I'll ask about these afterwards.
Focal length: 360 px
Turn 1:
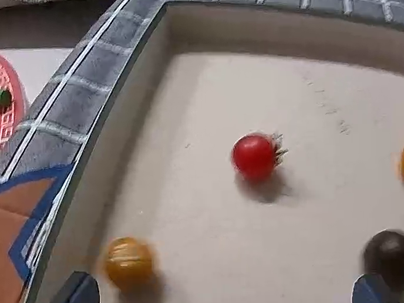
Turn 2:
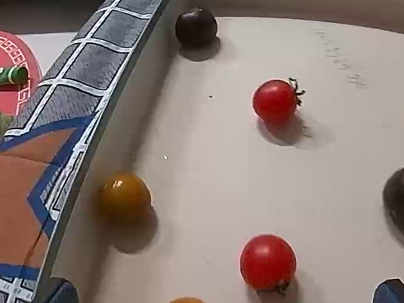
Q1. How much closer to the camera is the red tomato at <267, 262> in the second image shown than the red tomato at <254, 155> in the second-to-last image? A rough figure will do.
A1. 37 millimetres

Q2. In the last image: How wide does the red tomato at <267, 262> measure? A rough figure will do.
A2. 22 millimetres

